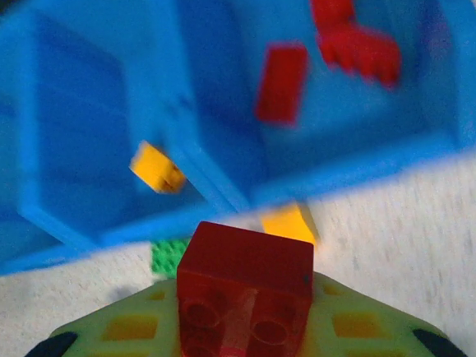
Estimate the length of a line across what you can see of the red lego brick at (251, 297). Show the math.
Actual size: about 3.1 cm
Edge pixels: (178, 296), (311, 299)
Size in the image = sqrt((311 - 178)^2 + (299 - 296)^2) = 133 px
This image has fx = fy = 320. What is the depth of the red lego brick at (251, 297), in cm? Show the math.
Distance = focal length * actual size / size in the image = 320 * 3.1 / 133 = 7.5 cm
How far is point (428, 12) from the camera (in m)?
0.161
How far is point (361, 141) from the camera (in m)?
0.251
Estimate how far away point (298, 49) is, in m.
0.270
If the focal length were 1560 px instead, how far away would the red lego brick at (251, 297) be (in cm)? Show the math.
Distance = focal length * actual size / size in the image = 1560 * 3.1 / 133 = 36.4 cm
